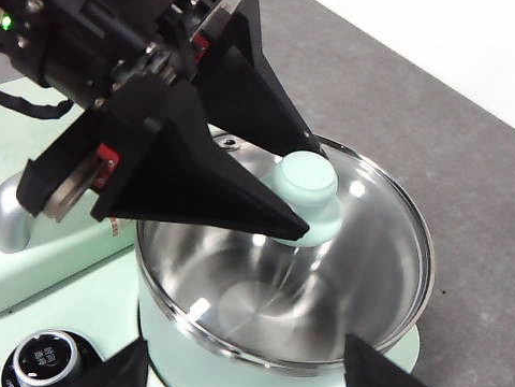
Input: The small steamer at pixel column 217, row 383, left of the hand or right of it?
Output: Left, as far as I can tell.
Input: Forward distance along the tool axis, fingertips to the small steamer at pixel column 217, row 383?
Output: 94 millimetres from the fingertips.
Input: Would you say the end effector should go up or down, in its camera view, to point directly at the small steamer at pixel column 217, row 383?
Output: Needs to go down.
